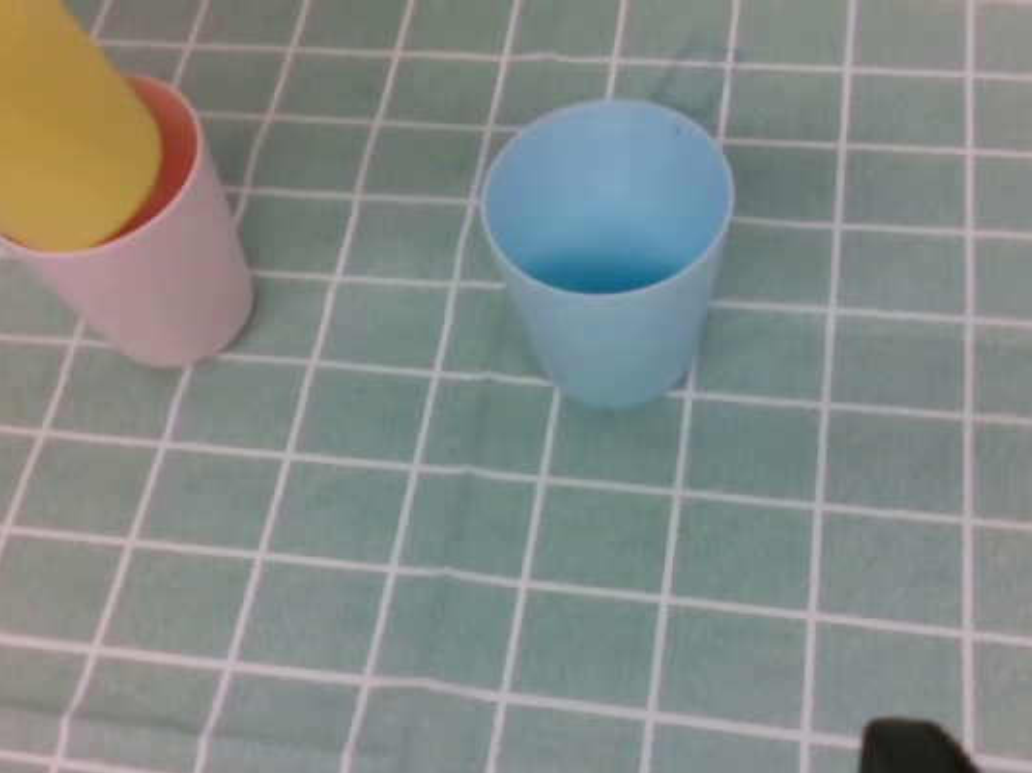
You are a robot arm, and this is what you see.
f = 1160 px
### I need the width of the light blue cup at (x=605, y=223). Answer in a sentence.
To grasp the light blue cup at (x=605, y=223), the gripper must open about 7 cm.

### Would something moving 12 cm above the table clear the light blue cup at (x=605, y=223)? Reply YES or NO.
YES

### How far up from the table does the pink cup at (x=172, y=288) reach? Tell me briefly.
The pink cup at (x=172, y=288) rises 9 cm from the table.

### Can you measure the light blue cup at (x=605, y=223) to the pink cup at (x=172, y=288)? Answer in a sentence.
The actual distance between the light blue cup at (x=605, y=223) and the pink cup at (x=172, y=288) is close to 15 cm.

